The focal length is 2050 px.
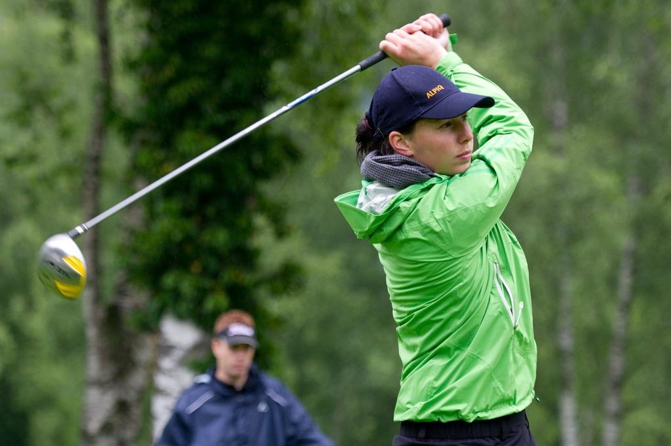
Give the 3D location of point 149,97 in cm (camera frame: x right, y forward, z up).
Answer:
(-167, 1842, 112)

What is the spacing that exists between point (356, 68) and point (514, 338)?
1.59m

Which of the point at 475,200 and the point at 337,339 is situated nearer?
the point at 475,200

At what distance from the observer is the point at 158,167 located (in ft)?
59.2

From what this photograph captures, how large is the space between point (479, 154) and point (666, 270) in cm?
3834

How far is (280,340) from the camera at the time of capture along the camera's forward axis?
2638 inches

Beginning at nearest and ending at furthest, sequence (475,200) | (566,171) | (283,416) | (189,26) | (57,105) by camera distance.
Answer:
(475,200)
(283,416)
(189,26)
(57,105)
(566,171)

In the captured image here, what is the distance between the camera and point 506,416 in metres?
6.32

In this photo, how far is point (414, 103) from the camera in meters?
6.13

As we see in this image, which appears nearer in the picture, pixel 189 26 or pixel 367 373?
pixel 189 26

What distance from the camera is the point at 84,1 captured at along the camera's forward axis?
152 ft

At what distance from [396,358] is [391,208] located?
2323 inches

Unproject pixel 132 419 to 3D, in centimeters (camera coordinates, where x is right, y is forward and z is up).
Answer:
(-201, 2023, -194)

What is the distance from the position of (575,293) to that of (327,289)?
49.3ft

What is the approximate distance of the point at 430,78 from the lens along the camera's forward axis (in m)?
6.21

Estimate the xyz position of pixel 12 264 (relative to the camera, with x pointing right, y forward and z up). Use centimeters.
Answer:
(-1091, 6925, -141)

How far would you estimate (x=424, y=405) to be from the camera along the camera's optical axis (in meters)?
6.25

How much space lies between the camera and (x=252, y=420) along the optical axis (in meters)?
11.8

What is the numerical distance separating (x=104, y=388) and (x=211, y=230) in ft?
10.1

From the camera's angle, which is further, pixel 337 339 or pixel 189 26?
pixel 337 339

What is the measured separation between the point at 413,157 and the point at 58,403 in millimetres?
64476

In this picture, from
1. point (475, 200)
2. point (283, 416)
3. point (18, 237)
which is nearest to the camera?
point (475, 200)

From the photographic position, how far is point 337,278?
65.9 meters
